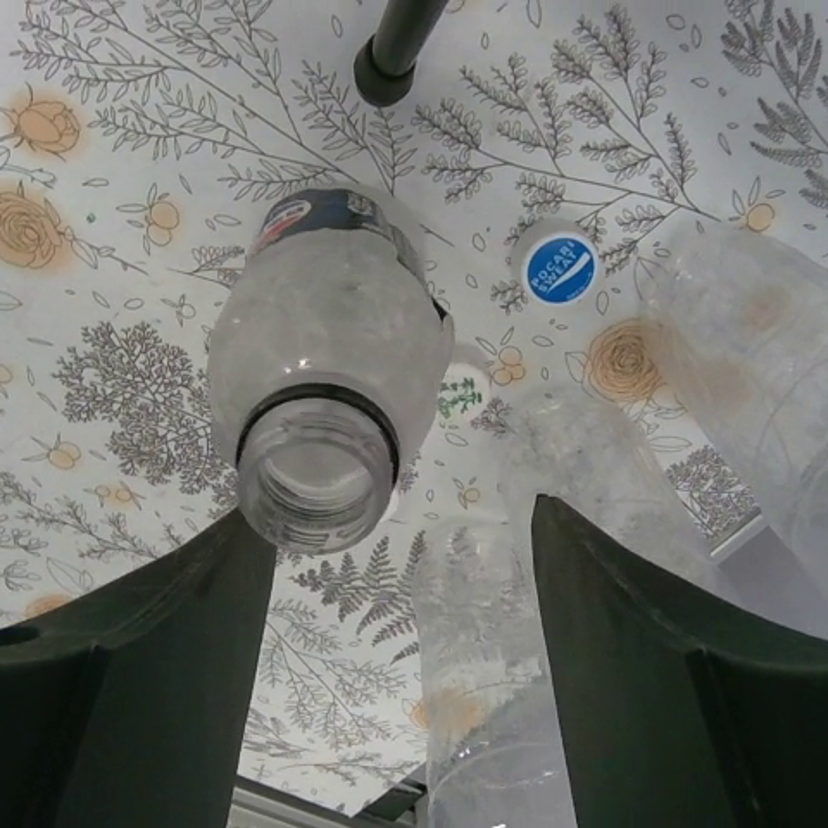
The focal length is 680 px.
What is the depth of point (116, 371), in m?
0.271
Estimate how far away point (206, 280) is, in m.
0.254
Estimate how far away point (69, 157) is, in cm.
22.8
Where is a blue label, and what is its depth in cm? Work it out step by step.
Position in the image: (561, 268)
Opposite edges: (526, 270), (595, 270)
Span in pixels = 595 - 526 = 69 px
Real span ≈ 2.5 cm
Distance = focal length · real span / span in pixels = 680 · 2.5 / 69 = 24.6 cm
